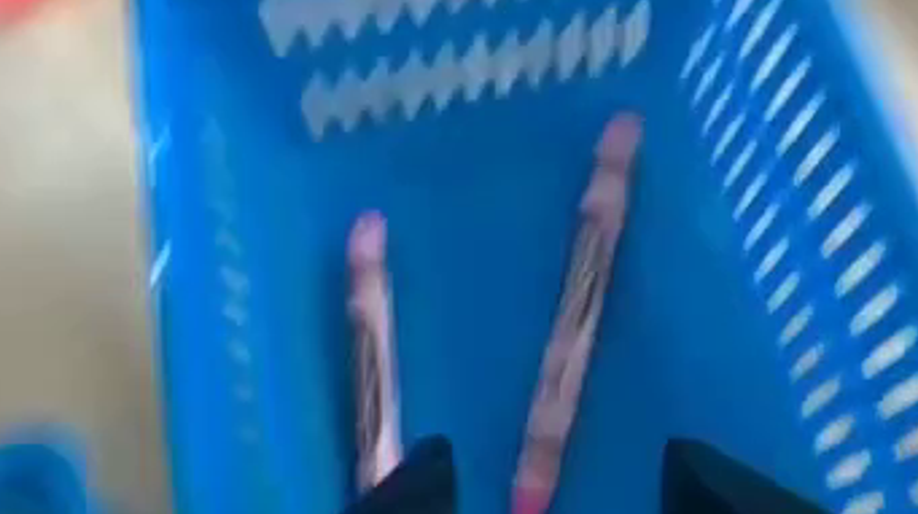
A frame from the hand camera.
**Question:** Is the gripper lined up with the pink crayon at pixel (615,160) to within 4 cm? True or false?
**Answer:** True

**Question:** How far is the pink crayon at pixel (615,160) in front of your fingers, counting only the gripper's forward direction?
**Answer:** 93 mm from the fingertips.

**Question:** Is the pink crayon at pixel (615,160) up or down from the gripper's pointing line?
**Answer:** Move the gripper up.

